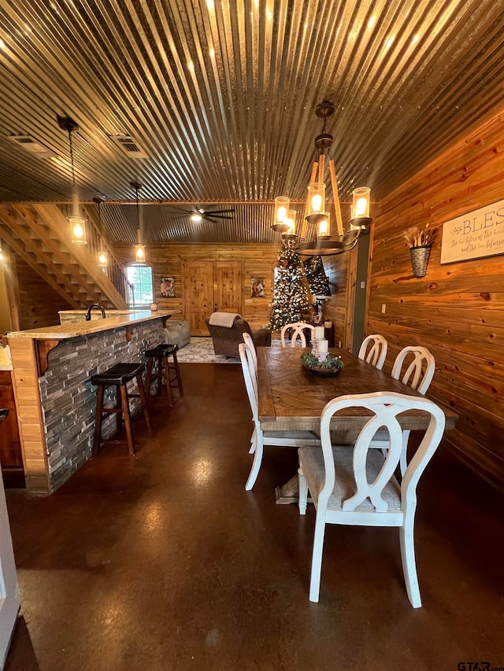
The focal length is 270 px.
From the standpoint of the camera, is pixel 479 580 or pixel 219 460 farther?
pixel 219 460

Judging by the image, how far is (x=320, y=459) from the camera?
1442 mm

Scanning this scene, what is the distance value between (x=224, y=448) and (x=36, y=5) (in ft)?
9.66

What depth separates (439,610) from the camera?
1.19m

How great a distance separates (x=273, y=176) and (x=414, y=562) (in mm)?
3715

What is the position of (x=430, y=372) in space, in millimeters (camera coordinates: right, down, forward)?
(1125, 233, 1731)

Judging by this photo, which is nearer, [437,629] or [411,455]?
[437,629]

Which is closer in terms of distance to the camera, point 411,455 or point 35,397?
point 35,397

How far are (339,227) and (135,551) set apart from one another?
2.65 m

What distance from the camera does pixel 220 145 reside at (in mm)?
2660

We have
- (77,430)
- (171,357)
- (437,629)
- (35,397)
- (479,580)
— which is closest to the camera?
(437,629)

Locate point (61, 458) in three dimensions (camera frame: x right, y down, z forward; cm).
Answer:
(-136, 88, 196)

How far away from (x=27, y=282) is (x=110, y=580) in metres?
7.30

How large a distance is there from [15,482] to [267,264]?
24.0 ft

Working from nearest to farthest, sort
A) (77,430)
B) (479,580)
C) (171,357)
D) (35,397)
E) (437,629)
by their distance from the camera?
(437,629), (479,580), (35,397), (77,430), (171,357)

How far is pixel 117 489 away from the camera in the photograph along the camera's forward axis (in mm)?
1925

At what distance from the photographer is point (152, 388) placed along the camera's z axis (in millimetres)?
3691

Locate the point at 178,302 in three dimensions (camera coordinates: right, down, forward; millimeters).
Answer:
(-2256, -1013, 8414)

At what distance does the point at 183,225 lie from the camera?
23.7 ft

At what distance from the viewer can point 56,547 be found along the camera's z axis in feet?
4.85

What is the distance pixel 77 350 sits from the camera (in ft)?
6.95

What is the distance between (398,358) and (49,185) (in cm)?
458

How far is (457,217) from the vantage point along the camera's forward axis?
2303 mm
